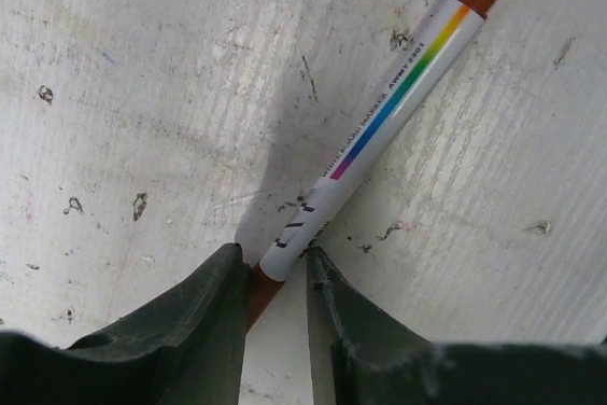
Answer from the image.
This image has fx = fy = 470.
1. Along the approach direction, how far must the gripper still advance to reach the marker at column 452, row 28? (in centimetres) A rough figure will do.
3
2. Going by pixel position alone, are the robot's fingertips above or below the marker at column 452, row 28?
Below
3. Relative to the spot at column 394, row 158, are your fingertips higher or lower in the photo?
Lower
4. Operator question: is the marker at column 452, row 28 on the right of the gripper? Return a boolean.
True
